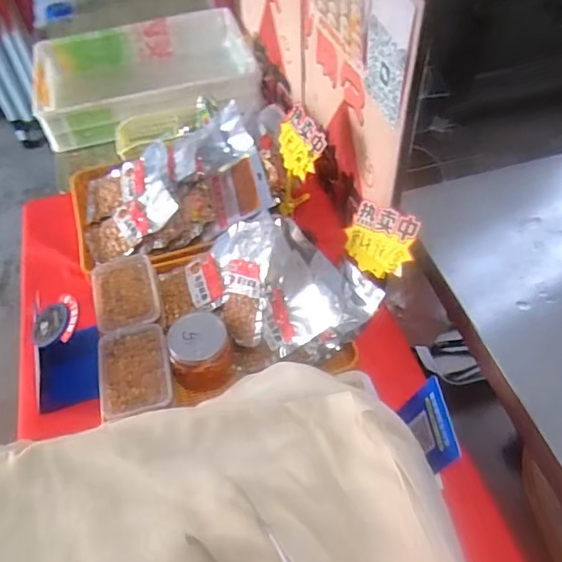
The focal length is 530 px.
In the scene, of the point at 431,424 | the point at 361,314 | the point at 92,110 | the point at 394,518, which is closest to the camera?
the point at 394,518

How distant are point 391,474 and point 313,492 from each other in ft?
0.368

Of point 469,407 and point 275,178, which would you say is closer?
point 275,178

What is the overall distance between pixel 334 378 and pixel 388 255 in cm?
22.1

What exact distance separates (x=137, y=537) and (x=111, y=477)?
93 mm

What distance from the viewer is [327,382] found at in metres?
0.780

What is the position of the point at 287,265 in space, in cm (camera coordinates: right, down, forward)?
(1.2, -2.8, 97.0)

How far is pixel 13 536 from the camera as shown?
682mm

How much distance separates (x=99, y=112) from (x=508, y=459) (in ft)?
4.558

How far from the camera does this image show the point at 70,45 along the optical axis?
4.589 feet

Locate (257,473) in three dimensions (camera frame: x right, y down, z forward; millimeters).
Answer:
(-33, 267, 729)

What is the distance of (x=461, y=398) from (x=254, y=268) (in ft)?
2.636

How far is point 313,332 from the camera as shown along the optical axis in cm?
85.8

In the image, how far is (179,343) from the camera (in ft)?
2.969

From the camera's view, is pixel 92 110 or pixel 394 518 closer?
pixel 394 518

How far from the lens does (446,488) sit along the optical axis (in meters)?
0.801

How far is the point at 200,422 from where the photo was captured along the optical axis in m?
0.770

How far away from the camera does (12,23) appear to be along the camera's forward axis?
2297 millimetres

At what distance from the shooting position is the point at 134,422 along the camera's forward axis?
2.518 ft

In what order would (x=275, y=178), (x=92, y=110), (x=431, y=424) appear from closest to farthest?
(x=431, y=424) → (x=275, y=178) → (x=92, y=110)

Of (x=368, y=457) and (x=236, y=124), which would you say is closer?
(x=368, y=457)

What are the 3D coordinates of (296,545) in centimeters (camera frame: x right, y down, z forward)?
(2.0, 34.1, 67.5)

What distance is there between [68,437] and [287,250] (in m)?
0.486
